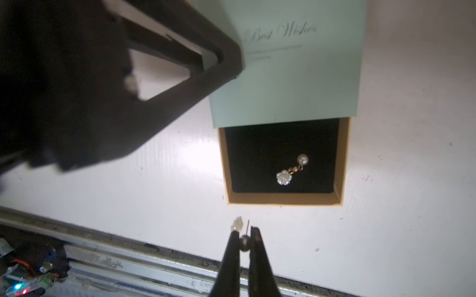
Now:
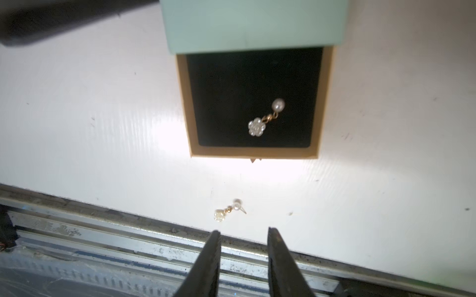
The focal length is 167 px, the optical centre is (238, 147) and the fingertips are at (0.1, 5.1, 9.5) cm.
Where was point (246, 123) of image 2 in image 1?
[275, 174]
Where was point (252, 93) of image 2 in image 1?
[279, 149]
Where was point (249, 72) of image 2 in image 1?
[277, 133]
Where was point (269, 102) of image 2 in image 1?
[294, 157]
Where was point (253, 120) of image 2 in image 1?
[281, 171]
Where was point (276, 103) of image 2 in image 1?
[300, 158]
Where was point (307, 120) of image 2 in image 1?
[329, 170]
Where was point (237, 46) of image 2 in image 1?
[268, 121]
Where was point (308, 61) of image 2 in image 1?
[327, 124]
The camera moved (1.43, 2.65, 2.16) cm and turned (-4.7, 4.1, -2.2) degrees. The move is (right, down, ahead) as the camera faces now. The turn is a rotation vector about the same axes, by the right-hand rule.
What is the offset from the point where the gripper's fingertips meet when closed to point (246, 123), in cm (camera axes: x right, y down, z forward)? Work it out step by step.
In image 1: (275, 174)
Lens distortion: small, but non-square pixels can throw off triangulation
Depth by eye ≈ 12.6 cm
Right of the camera ≈ 0.6 cm
Down from the camera ≈ -1.6 cm
Offset = (right, down, depth) - fingertips = (0.6, -1.6, 12.6) - (0.1, 5.1, 9.5) = (0.5, -6.7, 3.1) cm
Between the fingers? no
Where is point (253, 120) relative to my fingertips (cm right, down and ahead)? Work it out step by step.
In image 1: (281, 171)
Lens distortion: small, but non-square pixels can throw off triangulation
Depth by eye ≈ 12.4 cm
Right of the camera = (x - centre x) × depth / focal length = (253 - 238) × 12.4 / 167 = 1.1 cm
Down from the camera = (y - centre y) × depth / focal length = (120 - 147) × 12.4 / 167 = -2.0 cm
Offset = (right, down, depth) - fingertips = (1.1, -2.0, 12.4) - (0.1, 5.1, 9.5) = (1.0, -7.1, 2.9) cm
Between the fingers? no
